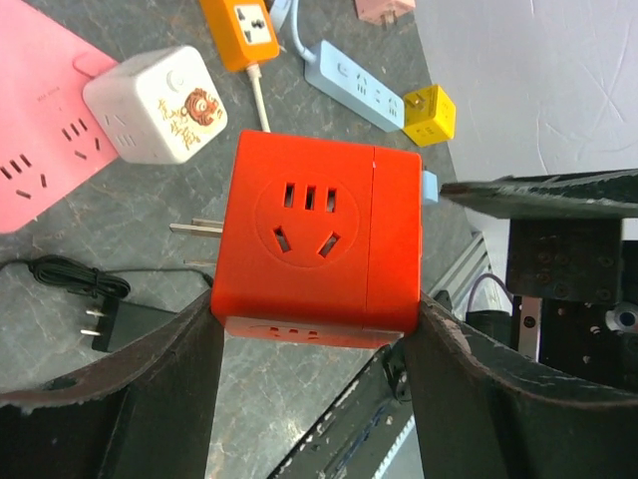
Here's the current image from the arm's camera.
Question: Is the pink triangular power strip still farther away than 0.19 m along the line the tool tip is pointing? Write 1 for yes and 0 for no.
Answer: 0

Question: State whether the white charger appears left or right of the gripper.
Answer: Left.

Question: side-to-side offset of the pink triangular power strip from fingertips
Answer: Left by 0.164 m.

Question: Tell me how much farther the gripper must advance to line up with the white charger.
Answer: 0.135 m.

